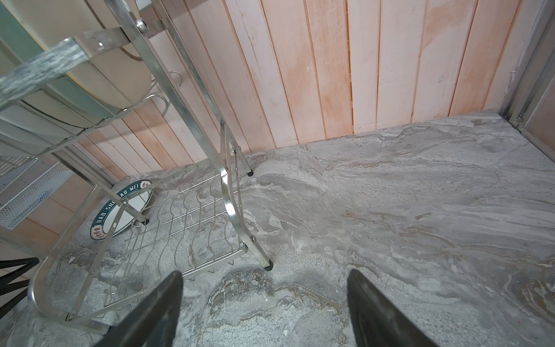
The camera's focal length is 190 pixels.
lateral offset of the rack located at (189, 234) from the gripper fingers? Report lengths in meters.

left by 0.182 m

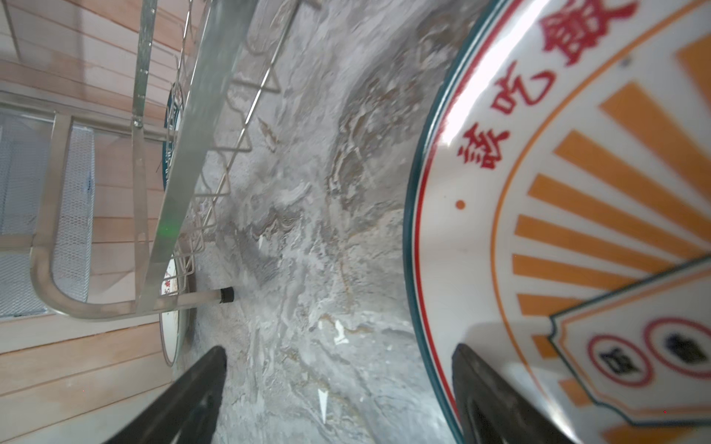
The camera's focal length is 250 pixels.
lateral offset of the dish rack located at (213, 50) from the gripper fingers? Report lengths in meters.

left by 0.043 m

